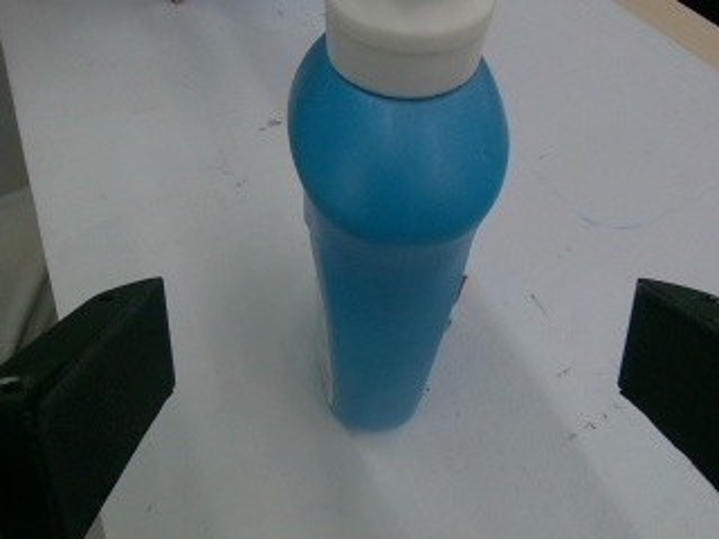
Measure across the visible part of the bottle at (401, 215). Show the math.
Real span: about 4.0 cm
Edge pixels: (306, 215), (484, 215)
Span in the image = 484 - 306 = 178 px
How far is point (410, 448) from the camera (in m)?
0.227
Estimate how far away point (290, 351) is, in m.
0.252
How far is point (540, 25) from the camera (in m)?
0.412
